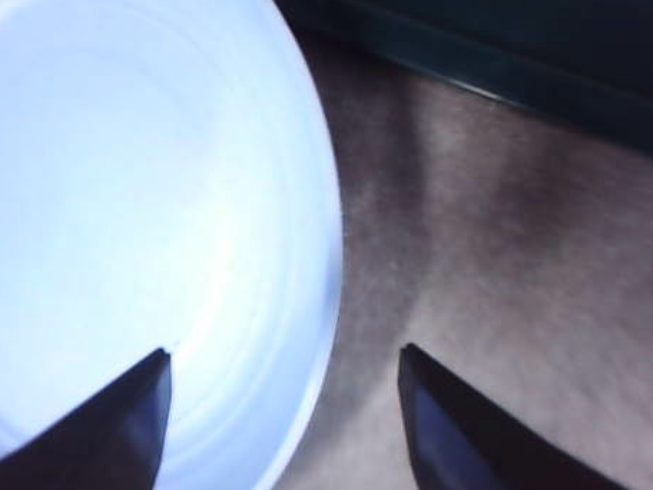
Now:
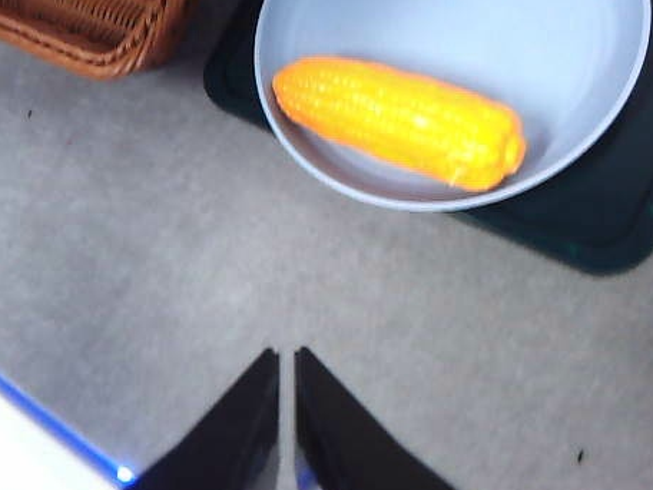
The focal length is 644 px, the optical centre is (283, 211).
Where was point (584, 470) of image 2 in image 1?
out of view
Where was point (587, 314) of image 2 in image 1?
out of view
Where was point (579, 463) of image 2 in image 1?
out of view
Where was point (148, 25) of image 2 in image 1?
out of view
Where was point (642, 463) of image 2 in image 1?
out of view
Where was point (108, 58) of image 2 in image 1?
out of view
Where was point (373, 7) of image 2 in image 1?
out of view
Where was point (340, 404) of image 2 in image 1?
on the gripper
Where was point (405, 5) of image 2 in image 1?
out of view
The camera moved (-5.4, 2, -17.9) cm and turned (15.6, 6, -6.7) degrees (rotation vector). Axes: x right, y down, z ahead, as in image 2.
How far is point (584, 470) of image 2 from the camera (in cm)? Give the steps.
In image 1: out of view, so can't triangulate
Depth by eye ~ 29.0 cm
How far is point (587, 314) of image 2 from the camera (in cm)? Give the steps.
In image 1: out of view, so can't triangulate
Depth by eye ~ 30.7 cm
